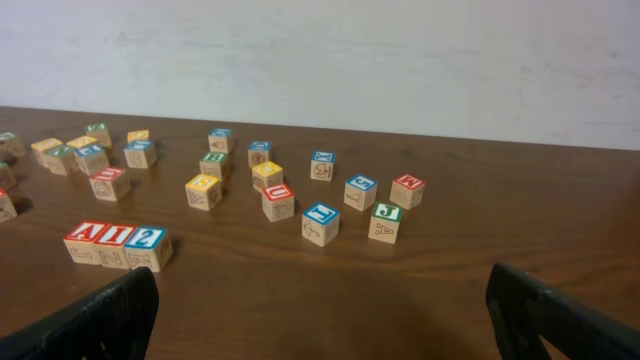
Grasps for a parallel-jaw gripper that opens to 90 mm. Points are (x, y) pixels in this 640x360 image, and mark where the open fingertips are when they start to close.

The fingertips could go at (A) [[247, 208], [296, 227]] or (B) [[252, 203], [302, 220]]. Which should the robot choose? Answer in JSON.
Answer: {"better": "B", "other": "slips"}

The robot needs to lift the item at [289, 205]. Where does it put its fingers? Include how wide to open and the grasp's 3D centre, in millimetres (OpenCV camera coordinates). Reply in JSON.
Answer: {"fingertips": [[256, 215], [298, 203]], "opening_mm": 53, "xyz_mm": [-46, 37, 388]}

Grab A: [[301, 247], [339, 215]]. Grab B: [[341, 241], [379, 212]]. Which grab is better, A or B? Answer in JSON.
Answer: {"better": "A", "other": "slips"}

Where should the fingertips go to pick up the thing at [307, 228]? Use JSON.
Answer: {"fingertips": [[293, 219], [348, 245]]}

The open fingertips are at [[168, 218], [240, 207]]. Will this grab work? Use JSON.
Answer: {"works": false, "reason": "slips"}

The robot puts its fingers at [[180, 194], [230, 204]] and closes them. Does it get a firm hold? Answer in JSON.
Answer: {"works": true}

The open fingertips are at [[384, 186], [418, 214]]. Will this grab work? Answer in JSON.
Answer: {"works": true}

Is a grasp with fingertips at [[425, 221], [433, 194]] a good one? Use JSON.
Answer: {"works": false, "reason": "slips"}

